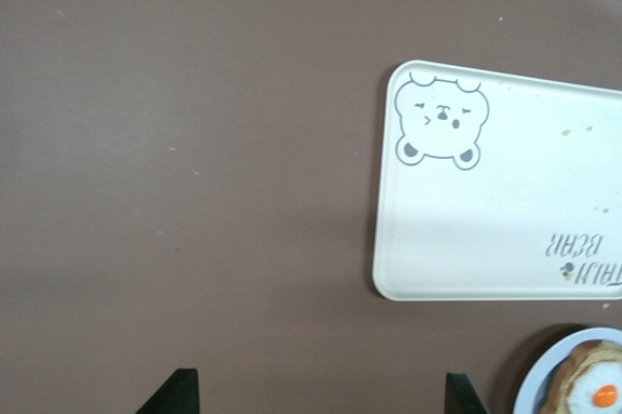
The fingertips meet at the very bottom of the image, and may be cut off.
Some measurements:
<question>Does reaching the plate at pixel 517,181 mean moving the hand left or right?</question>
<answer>right</answer>
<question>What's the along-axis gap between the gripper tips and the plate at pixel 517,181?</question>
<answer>351mm</answer>
